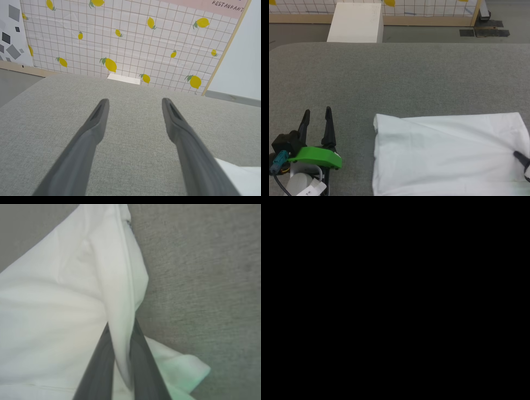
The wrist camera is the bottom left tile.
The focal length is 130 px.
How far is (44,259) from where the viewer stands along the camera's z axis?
13.7 cm

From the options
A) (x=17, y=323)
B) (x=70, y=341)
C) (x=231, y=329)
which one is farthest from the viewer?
(x=17, y=323)

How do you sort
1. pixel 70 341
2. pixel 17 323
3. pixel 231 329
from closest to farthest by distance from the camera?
pixel 231 329, pixel 70 341, pixel 17 323

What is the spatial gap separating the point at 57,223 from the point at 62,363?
0.153 m

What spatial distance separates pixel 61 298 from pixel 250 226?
0.156 meters

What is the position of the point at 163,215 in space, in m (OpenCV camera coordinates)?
(0.025, -0.065, 0.103)

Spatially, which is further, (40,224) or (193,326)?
(40,224)

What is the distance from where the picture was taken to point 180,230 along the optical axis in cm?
9.9

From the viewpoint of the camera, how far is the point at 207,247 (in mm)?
93

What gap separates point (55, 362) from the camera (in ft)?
0.435

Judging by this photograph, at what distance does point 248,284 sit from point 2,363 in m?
0.266

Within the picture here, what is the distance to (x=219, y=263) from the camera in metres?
0.091

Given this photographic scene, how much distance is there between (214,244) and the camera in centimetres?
9.2

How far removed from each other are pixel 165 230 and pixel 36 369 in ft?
0.620

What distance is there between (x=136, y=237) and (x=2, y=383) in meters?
0.246

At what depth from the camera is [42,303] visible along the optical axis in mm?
136

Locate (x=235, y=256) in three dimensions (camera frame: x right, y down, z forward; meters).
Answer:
(0.066, -0.029, 0.088)

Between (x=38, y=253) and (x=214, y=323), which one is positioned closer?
(x=214, y=323)

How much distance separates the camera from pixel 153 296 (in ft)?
0.345

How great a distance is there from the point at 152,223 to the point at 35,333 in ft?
0.528

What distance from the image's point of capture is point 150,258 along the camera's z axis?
0.106 metres

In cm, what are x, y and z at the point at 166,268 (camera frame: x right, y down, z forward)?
(2.6, -2.5, 10.2)

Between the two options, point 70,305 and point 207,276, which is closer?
point 207,276
